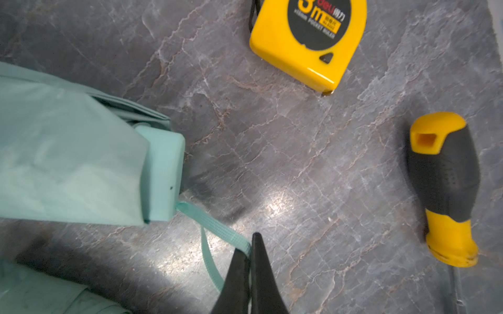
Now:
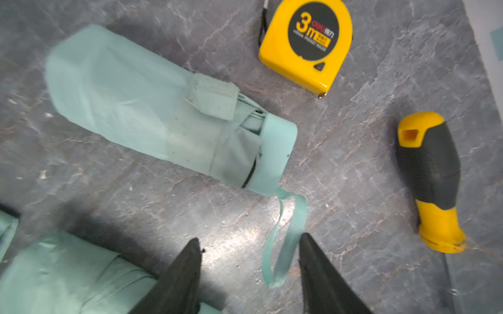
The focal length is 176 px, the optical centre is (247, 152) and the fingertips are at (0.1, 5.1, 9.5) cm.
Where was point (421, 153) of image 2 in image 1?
[439, 161]
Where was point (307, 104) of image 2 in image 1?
[307, 103]
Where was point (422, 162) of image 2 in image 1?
[439, 171]
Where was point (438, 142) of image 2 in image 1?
[460, 150]
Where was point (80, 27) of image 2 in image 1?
out of view
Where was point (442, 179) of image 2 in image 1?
[461, 190]
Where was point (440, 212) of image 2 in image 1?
[454, 225]
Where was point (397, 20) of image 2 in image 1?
[411, 3]
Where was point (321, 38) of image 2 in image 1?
[329, 21]
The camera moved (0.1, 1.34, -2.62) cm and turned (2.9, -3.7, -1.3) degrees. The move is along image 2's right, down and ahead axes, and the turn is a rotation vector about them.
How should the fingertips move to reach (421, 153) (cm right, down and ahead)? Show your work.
In image 1: (439, 161)
Lens distortion: small
With the camera's turn undone = (439, 161) rotated by (-2.9, 3.7, 1.3) degrees = (466, 176)
Parallax in x = 466 - 421 = 45 px
Pixels from centre = 466 - 247 = 219 px
Depth = (focal length * move right - pixels from centre * move ahead) / parallax = (176 * 0.1 - 219 * (-2.62)) / 45 = (17.6 - (-573.78)) / 45 = 591.38 / 45 = 13.1 cm
Right of the camera = (x - centre x) * depth / focal length = (421 - 247) * 13.1 / 176 = 13.0 cm
Down from the camera = (y - centre y) * depth / focal length = (153 - 152) * 13.1 / 176 = 0.1 cm
Offset = (right, down, depth) - fingertips = (13.0, 0.1, 13.1) - (0.1, 5.1, 9.5) = (12.9, -5.0, 3.6) cm
If I closed now, would that point be between the fingertips? no
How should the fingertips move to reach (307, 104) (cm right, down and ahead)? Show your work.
In image 1: (307, 103)
Lens distortion: small
With the camera's turn undone = (307, 103) rotated by (-2.9, 3.7, 1.3) degrees = (320, 113)
Parallax in x = 320 - 307 = 13 px
Pixels from centre = 320 - 247 = 73 px
Depth = (focal length * move right - pixels from centre * move ahead) / parallax = (176 * 0.1 - 73 * (-2.62)) / 13 = (17.6 - (-191.26)) / 13 = 208.86 / 13 = 16.1 cm
Right of the camera: about 5.5 cm
Down from the camera: about -4.1 cm
Offset = (right, down, depth) - fingertips = (5.5, -4.1, 16.1) - (0.1, 5.1, 9.5) = (5.4, -9.2, 6.6) cm
If I closed now, would that point be between the fingertips? no
